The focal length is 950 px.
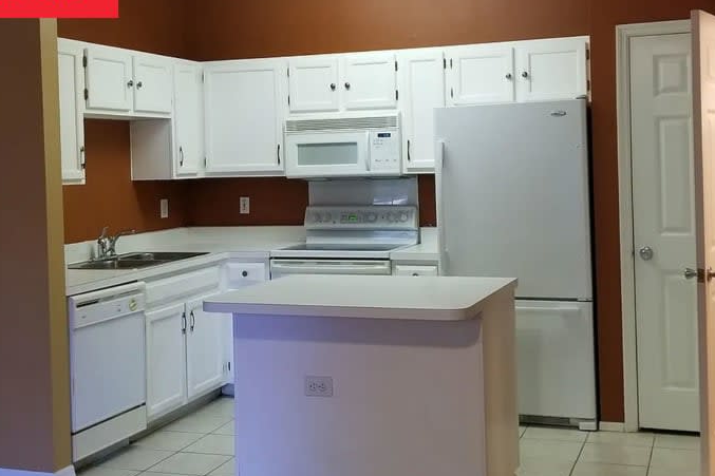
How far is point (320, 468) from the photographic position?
3560 millimetres

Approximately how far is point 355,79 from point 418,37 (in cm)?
48

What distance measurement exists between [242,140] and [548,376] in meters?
2.31

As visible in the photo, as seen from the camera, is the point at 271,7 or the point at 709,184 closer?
the point at 709,184

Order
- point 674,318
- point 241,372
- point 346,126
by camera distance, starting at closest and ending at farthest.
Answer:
1. point 241,372
2. point 674,318
3. point 346,126

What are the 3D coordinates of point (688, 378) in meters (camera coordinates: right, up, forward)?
(1.60, -0.68, 4.58)

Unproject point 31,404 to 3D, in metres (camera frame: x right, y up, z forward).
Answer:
(-1.40, -0.72, 4.12)

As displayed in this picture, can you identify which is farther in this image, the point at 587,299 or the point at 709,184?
the point at 587,299

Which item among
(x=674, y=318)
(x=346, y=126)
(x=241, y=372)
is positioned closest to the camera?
(x=241, y=372)

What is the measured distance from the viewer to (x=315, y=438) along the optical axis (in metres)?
3.55

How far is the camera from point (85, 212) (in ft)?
17.5

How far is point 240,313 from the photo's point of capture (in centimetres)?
356

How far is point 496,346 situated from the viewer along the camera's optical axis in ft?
11.7

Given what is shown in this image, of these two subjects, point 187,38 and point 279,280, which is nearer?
point 279,280

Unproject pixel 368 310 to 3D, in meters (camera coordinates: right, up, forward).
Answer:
(0.04, -0.25, 3.30)

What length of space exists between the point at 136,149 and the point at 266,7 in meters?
1.22

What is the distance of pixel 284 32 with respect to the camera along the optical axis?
596 cm

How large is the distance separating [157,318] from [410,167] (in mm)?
1630

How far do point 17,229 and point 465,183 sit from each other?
2168 millimetres

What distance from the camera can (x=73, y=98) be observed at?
467 centimetres

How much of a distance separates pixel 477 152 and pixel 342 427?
74.2 inches

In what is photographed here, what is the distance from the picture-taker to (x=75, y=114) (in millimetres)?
4692

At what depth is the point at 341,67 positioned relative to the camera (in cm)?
550
